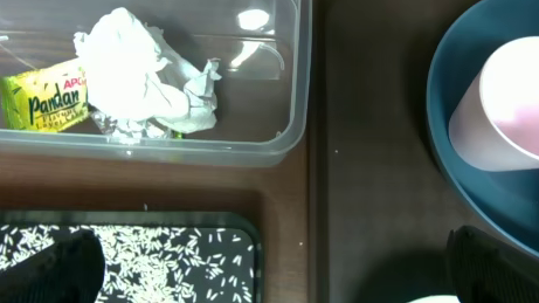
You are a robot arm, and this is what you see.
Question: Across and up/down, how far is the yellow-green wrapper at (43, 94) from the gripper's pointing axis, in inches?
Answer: 7.3 to the left, then 1.9 down

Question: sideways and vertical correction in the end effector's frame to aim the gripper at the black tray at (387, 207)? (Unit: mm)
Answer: 86 to the right, then 113 down

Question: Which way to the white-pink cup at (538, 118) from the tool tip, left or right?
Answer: right

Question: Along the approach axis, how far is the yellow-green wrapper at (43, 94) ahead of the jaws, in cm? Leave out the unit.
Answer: 21.2

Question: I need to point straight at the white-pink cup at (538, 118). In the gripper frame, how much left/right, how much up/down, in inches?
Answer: 6.7 to the right, then 1.4 down

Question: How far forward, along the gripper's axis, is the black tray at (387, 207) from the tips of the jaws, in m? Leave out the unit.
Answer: 0.151

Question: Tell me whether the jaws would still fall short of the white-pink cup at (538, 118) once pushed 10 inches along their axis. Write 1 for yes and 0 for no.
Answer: 0

